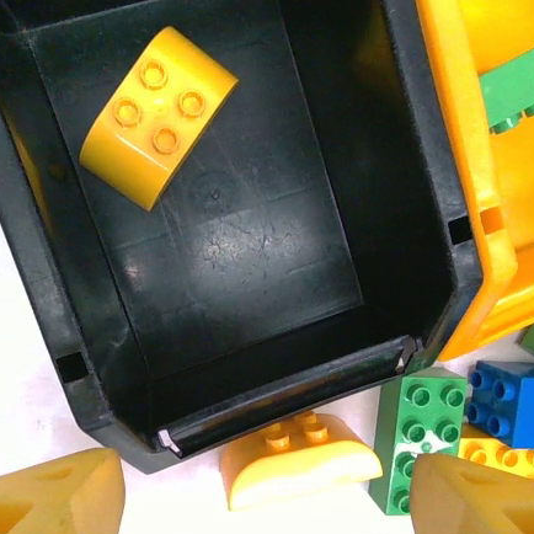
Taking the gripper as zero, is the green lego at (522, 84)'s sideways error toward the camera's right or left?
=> Right
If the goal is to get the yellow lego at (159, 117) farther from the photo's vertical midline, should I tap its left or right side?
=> Right
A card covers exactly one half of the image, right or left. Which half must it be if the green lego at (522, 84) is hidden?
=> Right
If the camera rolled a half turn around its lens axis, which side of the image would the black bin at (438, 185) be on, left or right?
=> Left
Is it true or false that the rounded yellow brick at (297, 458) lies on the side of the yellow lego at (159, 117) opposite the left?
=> True
